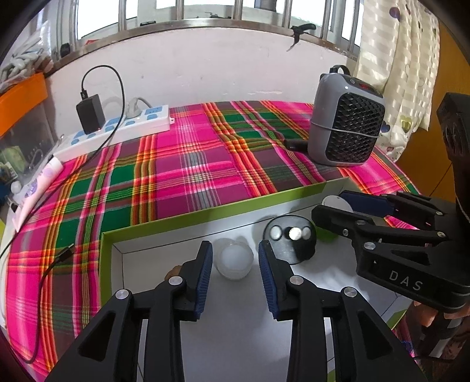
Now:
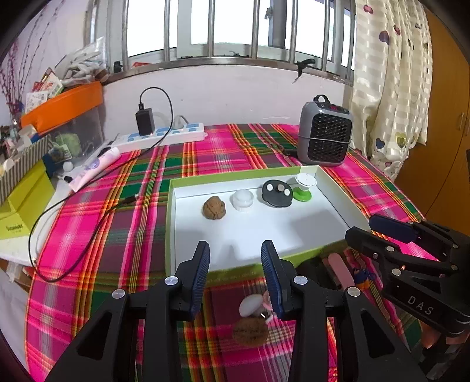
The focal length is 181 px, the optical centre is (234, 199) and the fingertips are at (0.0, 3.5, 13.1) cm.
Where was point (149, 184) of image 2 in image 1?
[88, 222]
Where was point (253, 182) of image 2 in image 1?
[247, 217]
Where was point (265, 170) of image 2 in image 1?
[268, 196]
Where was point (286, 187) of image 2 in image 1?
[305, 226]
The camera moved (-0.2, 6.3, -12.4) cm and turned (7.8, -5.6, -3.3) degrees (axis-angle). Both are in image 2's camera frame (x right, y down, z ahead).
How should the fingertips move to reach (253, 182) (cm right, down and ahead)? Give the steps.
In image 1: (247, 217)
Lens distortion: small
Without the rotation = (247, 217) rotated by (-7.8, 5.6, 3.3) degrees = (264, 244)
Shift in y = 244 - 182 = 62 px
Pixels from centre = 244 - 199 = 45 px
Depth = (focal length * move down - pixels from centre * move ahead) / shift = (181 * 6.3 - 45 * (-12.4)) / 62 = (1140.3 - (-558)) / 62 = 1698.3 / 62 = 27.4 cm
Right of the camera = (x - centre x) * depth / focal length = (253 - 234) * 27.4 / 181 = 2.9 cm
Down from the camera = (y - centre y) * depth / focal length = (182 - 199) * 27.4 / 181 = -2.6 cm
Offset = (right, down, depth) - fingertips = (2.9, -2.6, 27.4) - (0.0, 3.5, 13.1) = (2.9, -6.1, 14.3) cm
Between the fingers? no
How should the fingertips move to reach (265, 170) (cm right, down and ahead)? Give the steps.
In image 1: (268, 196)
Lens distortion: small
Without the rotation = (268, 196) rotated by (-7.8, 5.6, 3.3) degrees = (286, 224)
Shift in y = 224 - 170 = 54 px
Pixels from centre = 224 - 199 = 25 px
Depth = (focal length * move down - pixels from centre * move ahead) / shift = (181 * 6.3 - 25 * (-12.4)) / 54 = (1140.3 - (-310)) / 54 = 1450.3 / 54 = 26.9 cm
Right of the camera = (x - centre x) * depth / focal length = (265 - 234) * 26.9 / 181 = 4.6 cm
Down from the camera = (y - centre y) * depth / focal length = (170 - 199) * 26.9 / 181 = -4.3 cm
Offset = (right, down, depth) - fingertips = (4.6, -4.3, 26.9) - (0.0, 3.5, 13.1) = (4.6, -7.8, 13.8) cm
Between the fingers? no
